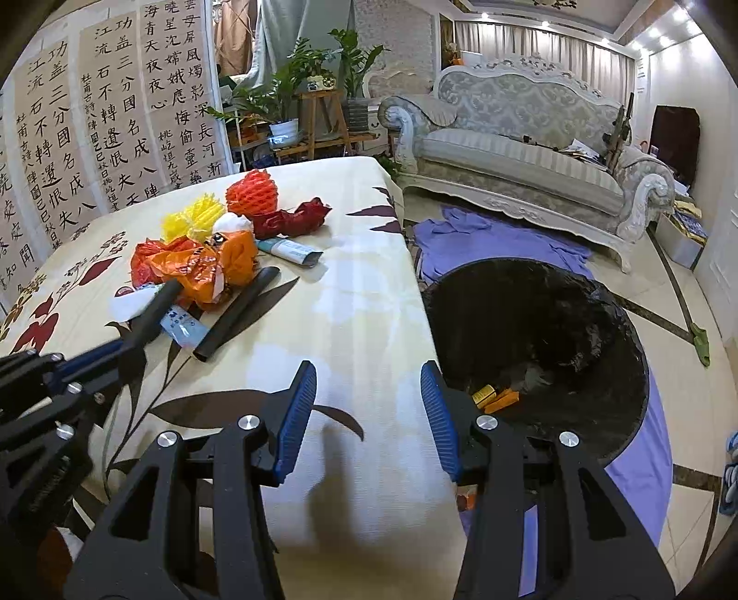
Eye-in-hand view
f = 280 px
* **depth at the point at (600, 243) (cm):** 119.3
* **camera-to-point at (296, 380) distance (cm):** 10.1
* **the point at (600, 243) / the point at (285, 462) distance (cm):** 178.3
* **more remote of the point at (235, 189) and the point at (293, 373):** point at (235, 189)
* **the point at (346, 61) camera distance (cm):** 110.3
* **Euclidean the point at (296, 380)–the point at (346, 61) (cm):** 162.0
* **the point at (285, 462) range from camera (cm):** 6.8
